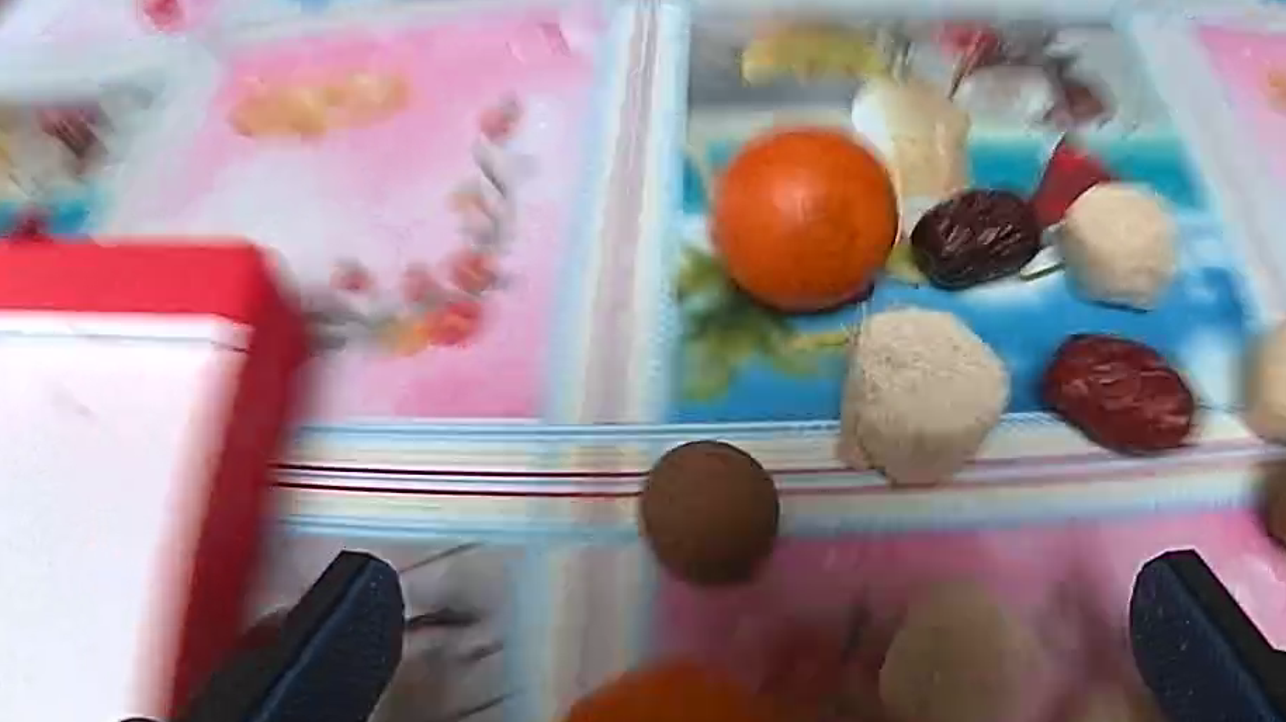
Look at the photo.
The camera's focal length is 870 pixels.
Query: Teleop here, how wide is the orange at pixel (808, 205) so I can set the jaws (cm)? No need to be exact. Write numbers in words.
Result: three centimetres
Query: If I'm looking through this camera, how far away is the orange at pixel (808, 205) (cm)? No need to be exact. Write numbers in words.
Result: fourteen centimetres
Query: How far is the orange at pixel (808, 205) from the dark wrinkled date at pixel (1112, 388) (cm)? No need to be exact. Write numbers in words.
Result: six centimetres
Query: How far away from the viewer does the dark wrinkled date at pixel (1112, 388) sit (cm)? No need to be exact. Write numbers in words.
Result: fourteen centimetres
